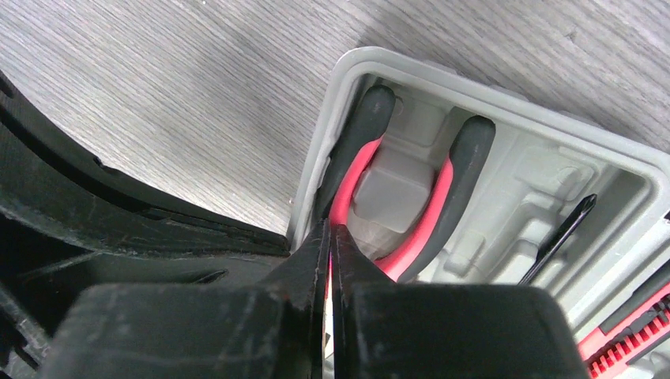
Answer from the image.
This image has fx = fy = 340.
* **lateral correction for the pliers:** right
